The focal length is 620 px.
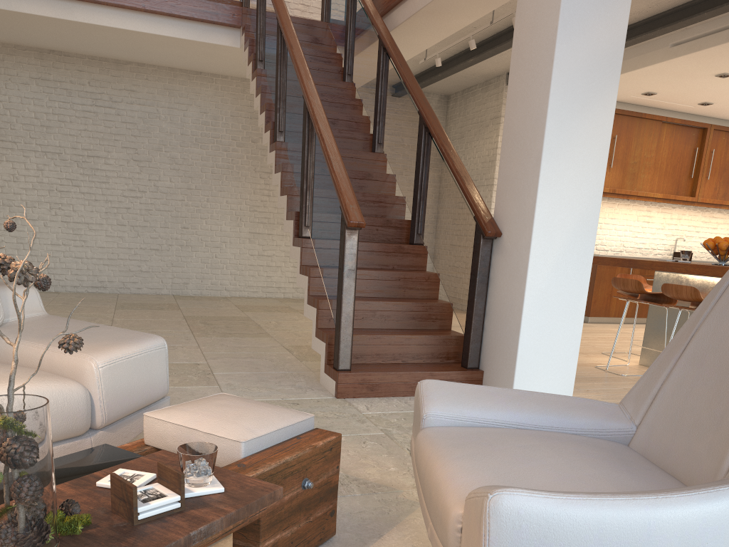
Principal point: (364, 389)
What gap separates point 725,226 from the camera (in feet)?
31.2

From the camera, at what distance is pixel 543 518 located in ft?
3.70

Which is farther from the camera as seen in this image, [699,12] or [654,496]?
[699,12]

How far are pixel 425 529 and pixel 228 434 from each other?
799 millimetres

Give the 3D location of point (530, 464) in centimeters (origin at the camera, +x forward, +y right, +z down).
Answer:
(157, 42, 19)

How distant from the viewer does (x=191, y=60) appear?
742 cm

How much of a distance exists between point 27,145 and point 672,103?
799 cm

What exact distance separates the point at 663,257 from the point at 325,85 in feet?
19.2

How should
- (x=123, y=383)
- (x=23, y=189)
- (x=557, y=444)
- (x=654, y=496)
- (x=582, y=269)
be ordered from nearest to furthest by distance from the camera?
1. (x=654, y=496)
2. (x=557, y=444)
3. (x=123, y=383)
4. (x=582, y=269)
5. (x=23, y=189)

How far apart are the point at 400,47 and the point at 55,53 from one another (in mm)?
4205

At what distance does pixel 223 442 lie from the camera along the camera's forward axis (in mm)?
1742

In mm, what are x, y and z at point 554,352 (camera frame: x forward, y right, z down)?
(3790, 1158, -222)

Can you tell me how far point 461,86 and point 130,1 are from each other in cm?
438

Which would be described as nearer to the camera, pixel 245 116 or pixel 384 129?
pixel 384 129

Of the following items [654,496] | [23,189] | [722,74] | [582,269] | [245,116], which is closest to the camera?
[654,496]

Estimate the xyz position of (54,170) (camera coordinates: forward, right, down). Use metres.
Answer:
(7.69, -3.84, -2.71)

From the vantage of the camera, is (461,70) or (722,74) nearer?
(722,74)

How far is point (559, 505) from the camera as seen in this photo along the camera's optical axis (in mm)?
1135

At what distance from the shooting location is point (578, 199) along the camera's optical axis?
358cm

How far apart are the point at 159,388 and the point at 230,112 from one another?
683 centimetres

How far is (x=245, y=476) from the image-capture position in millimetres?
1505

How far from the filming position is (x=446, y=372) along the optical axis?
156 inches

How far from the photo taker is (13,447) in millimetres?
1002
